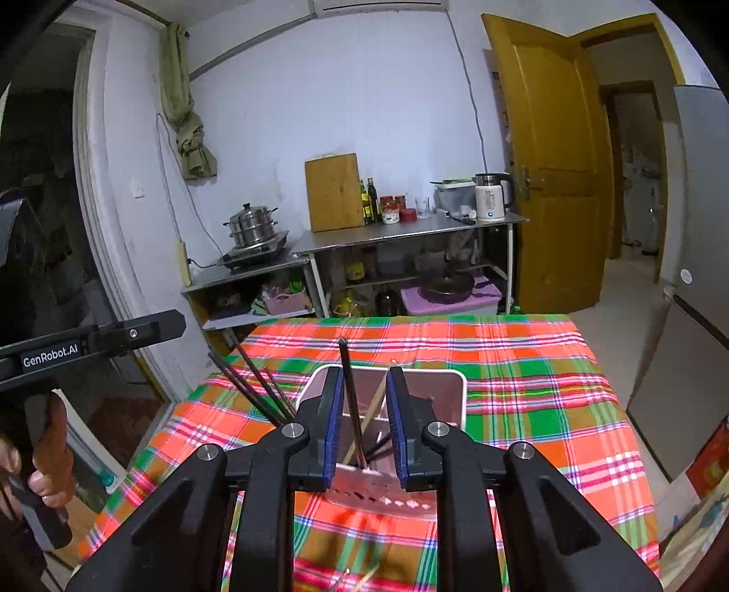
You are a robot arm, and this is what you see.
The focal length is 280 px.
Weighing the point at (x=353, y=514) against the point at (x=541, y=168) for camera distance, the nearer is the point at (x=353, y=514).
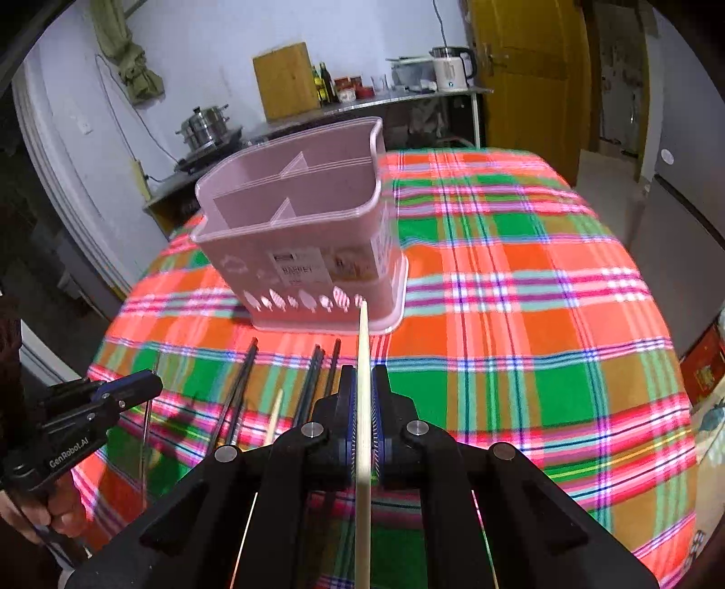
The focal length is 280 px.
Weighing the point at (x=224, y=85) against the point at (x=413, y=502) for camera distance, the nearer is the point at (x=413, y=502).
